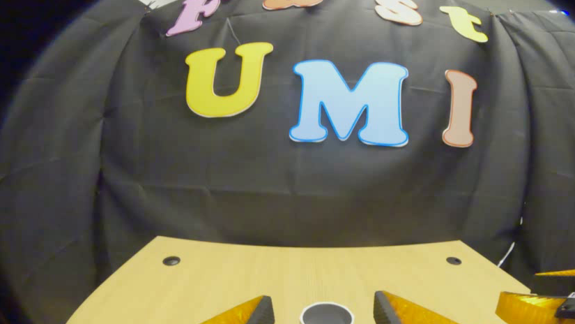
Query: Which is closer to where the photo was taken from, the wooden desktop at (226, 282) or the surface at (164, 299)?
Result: Should be the surface at (164, 299).
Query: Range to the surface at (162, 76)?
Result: I'd say 600 millimeters.
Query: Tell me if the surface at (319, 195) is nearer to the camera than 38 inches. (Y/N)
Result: Y
